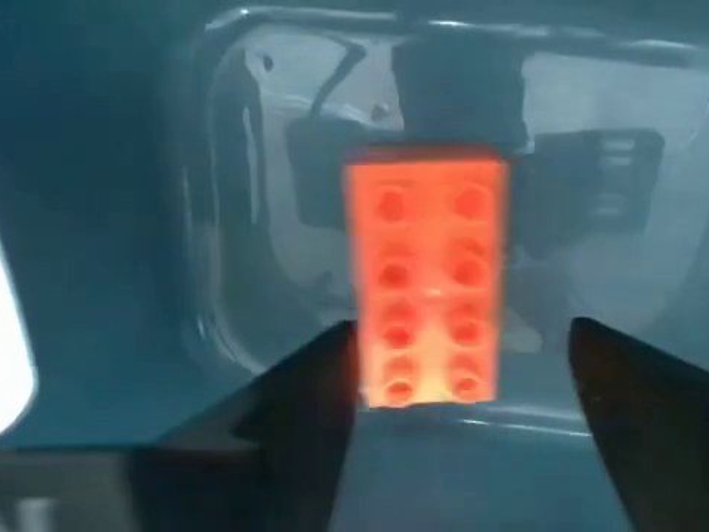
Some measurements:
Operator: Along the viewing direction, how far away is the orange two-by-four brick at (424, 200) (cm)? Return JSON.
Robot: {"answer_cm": 9.4}
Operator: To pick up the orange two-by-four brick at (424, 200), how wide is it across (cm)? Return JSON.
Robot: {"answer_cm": 3.0}
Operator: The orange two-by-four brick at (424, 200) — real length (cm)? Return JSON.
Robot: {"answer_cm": 5.5}
